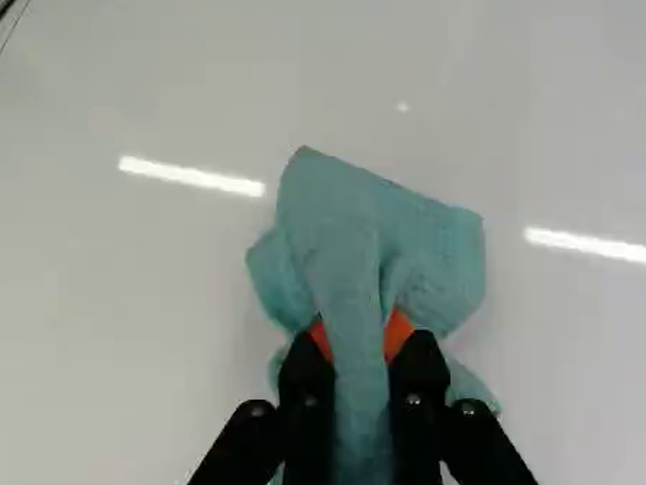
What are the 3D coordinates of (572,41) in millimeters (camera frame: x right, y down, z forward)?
(224, -181, 295)

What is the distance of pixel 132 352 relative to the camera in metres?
0.234

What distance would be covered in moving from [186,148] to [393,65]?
0.187m

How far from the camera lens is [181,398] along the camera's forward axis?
21.9 centimetres

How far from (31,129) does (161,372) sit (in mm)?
235

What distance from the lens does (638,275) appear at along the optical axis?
22.7 cm

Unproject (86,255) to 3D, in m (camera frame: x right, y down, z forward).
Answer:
(-0.168, 0.010, 0.265)

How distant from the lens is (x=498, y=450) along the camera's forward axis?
9.8cm

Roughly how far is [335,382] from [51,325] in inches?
8.95

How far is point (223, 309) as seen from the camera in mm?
234

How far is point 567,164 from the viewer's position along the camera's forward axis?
25.9 centimetres

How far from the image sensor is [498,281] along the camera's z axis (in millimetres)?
236

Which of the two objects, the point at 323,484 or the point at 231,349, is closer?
the point at 323,484

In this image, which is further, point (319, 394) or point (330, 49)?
point (330, 49)

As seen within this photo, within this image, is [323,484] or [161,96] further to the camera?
[161,96]

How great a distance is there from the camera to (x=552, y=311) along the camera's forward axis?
0.738ft

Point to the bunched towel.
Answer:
(384, 241)

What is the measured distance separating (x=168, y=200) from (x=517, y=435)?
0.292 meters
